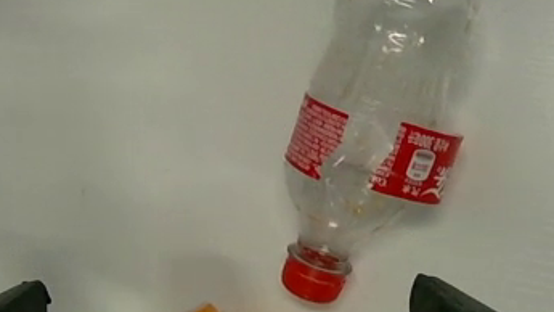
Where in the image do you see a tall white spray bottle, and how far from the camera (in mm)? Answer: no tall white spray bottle visible
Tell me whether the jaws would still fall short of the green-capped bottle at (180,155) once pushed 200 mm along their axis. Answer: not in view
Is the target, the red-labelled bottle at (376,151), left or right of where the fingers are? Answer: right
